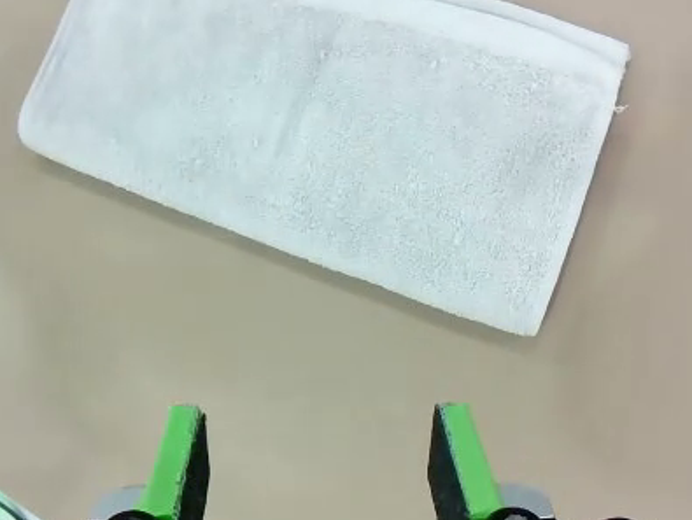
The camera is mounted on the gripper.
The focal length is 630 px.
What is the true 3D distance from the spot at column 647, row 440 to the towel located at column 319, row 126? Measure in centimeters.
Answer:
26.0 cm.
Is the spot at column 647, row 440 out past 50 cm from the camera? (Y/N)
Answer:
N.
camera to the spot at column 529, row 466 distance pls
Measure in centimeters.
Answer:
34.0 cm.
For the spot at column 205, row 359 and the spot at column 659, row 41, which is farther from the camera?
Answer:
The spot at column 205, row 359.
